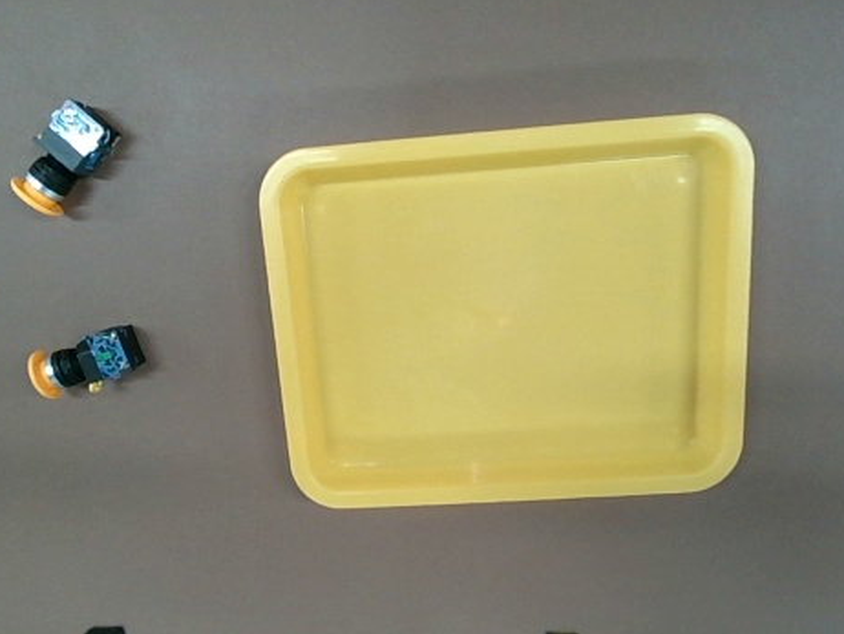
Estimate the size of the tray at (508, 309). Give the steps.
Real size ≈ 33.5 cm
Edges: (274, 337), (748, 297)
Size in pixels = √((748 − 274)² + (337 − 297)²) = 476 px
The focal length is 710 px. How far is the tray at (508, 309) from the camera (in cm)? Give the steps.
Depth = focal length × real size ÷ size in pixels = 710 × 33.5 ÷ 476 = 50.0 cm
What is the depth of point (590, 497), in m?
0.555
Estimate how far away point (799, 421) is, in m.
0.528
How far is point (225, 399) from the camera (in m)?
0.560
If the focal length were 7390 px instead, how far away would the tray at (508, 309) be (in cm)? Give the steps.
Depth = focal length × real size ÷ size in pixels = 7390 × 33.5 ÷ 476 = 520.1 cm
